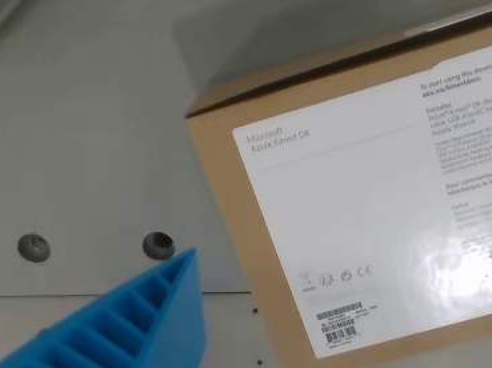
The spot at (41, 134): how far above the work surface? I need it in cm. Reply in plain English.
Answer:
The spot at (41, 134) is 0.0 cm above the work surface.
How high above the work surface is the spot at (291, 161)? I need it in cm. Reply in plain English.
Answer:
The spot at (291, 161) is 6.2 cm above the work surface.
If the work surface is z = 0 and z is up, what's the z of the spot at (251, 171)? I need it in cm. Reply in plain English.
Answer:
Relative to the work surface, the height of the spot at (251, 171) is 6.2 cm.
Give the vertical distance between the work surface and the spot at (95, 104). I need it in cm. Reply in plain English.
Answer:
Measured up from the work surface, the spot at (95, 104) is at 0.0 cm.
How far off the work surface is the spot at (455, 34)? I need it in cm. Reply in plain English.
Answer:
Relative to the work surface, the height of the spot at (455, 34) is 6.0 cm.
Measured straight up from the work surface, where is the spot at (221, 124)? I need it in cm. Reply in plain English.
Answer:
The spot at (221, 124) is 6.1 cm above the work surface.
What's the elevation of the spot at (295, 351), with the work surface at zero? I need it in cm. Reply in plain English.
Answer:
The spot at (295, 351) is 6.3 cm above the work surface.
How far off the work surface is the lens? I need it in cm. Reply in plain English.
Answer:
The camera is 42.0 cm above the work surface.
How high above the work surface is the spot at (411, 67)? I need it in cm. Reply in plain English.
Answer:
The spot at (411, 67) is 6.1 cm above the work surface.
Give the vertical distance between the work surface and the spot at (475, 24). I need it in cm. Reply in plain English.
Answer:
Relative to the work surface, the height of the spot at (475, 24) is 6.0 cm.
